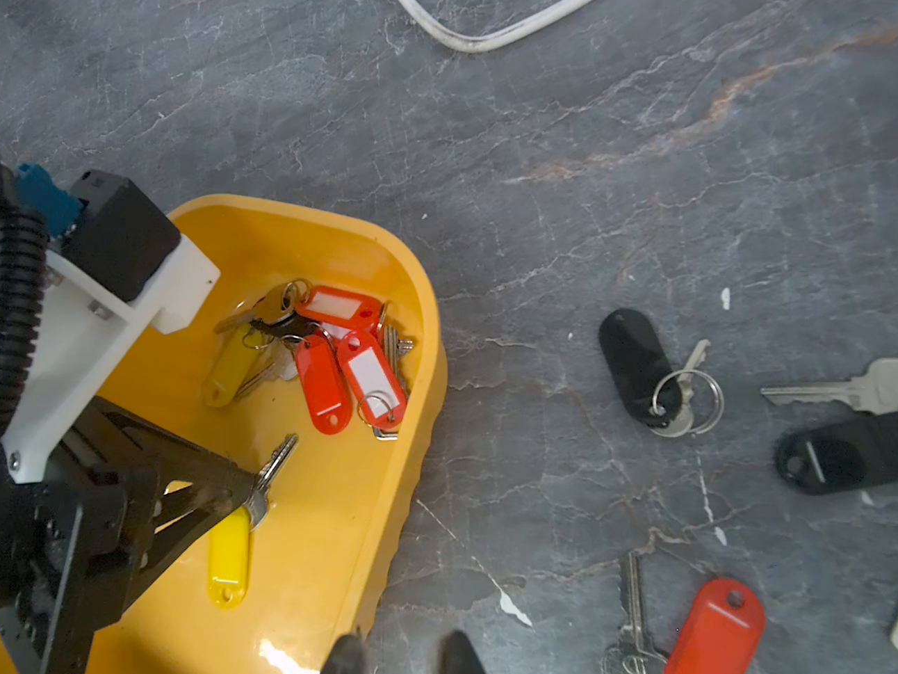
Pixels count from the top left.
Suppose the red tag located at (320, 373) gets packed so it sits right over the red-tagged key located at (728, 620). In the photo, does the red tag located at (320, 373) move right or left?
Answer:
Right.
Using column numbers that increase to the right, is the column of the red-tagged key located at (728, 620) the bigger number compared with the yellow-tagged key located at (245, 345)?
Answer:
Yes.
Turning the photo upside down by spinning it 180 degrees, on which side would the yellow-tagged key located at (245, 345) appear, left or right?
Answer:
Right.
